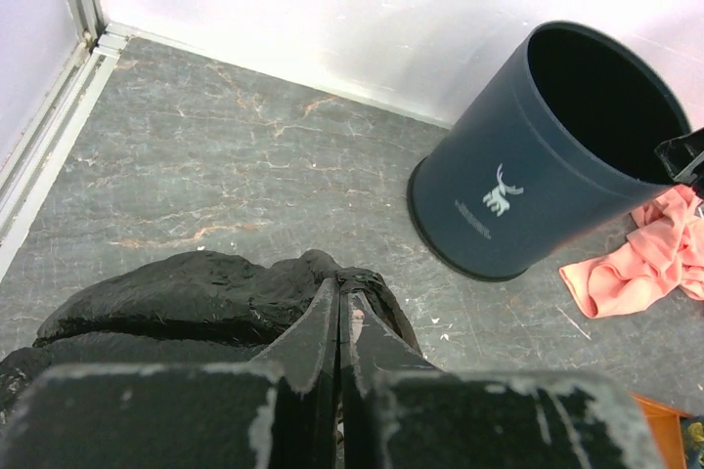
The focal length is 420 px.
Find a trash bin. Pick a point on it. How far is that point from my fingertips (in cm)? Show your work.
Where the fingertips would meet: pixel (340, 288), depth ≈ 14.9 cm
Trash bin: pixel (542, 166), depth ≈ 43.6 cm
Forward = object depth - fingertip depth = 43.6 - 14.9 = 28.7 cm
Right of the fingertips ≈ 20.5 cm
Down from the fingertips ≈ -9.0 cm
Total distance = sqrt(forward^2 + right^2 + down^2) = sqrt(28.7^2 + 20.5^2 + (-9.0)^2) = 36.4 cm
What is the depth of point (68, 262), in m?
0.46
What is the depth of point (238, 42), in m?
0.66
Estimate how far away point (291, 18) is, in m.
0.61
